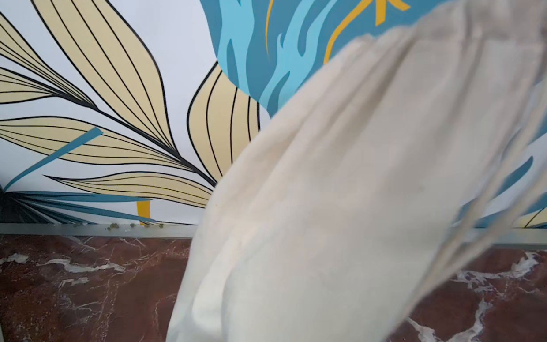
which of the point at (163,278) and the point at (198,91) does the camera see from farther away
The point at (163,278).
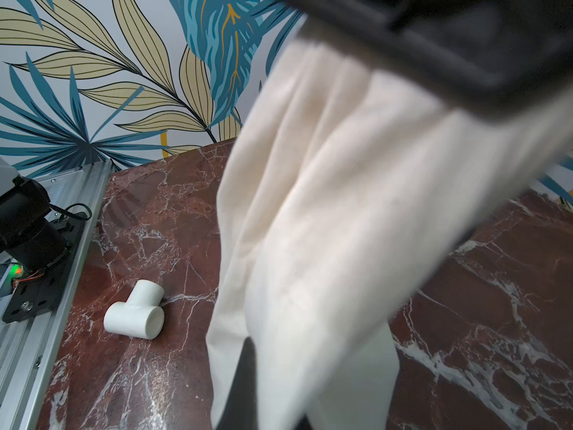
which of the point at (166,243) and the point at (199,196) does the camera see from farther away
The point at (199,196).
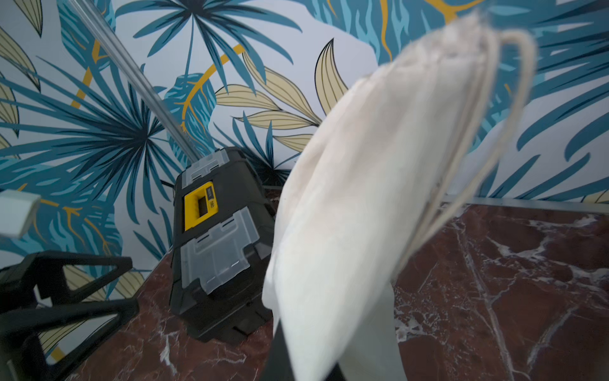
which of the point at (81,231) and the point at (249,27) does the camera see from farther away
The point at (81,231).
